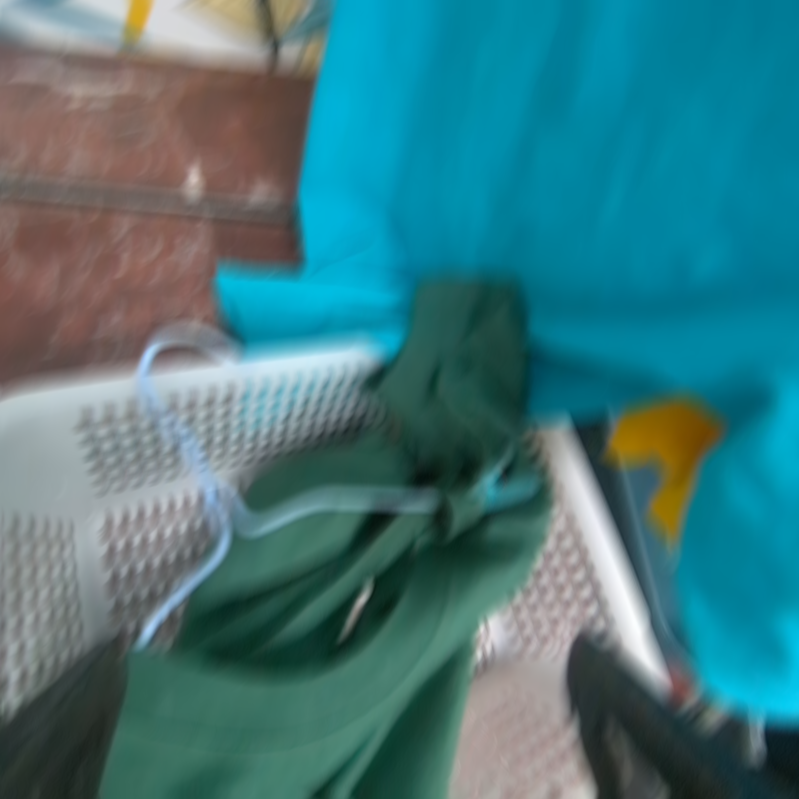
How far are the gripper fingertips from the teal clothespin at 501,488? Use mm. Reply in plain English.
The gap between the jaw tips and the teal clothespin at 501,488 is about 211 millimetres.
